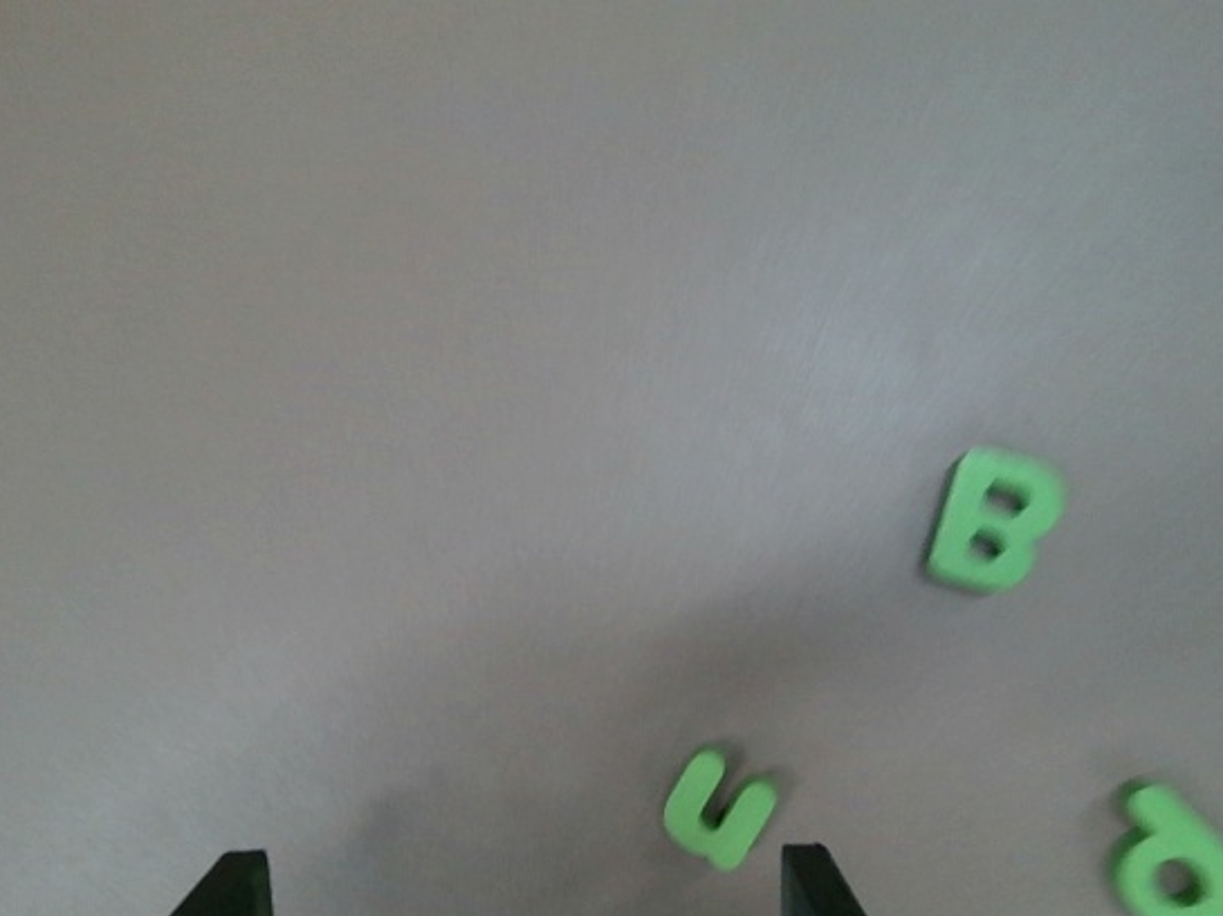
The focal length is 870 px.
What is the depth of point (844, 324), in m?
0.17
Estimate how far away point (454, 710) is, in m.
0.19
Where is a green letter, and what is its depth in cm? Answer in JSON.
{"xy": [1008, 495], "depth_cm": 17.3}
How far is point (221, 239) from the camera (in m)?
0.19
